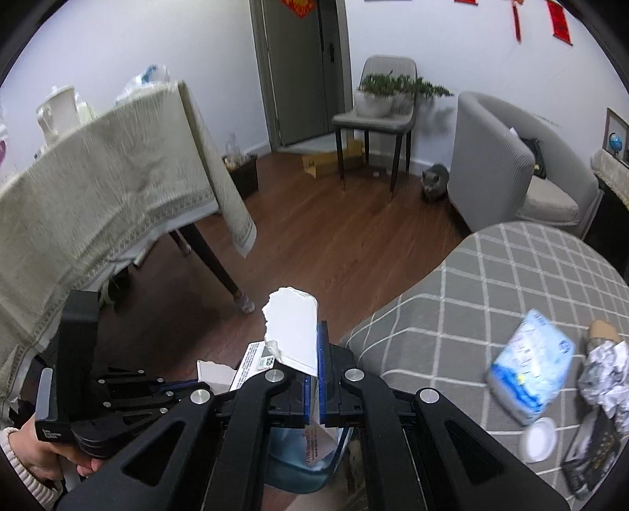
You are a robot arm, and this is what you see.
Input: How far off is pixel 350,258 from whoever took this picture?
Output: 0.96 m
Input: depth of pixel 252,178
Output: 1.40 m
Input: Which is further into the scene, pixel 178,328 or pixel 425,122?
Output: Pixel 425,122
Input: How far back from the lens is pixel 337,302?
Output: 0.81 m
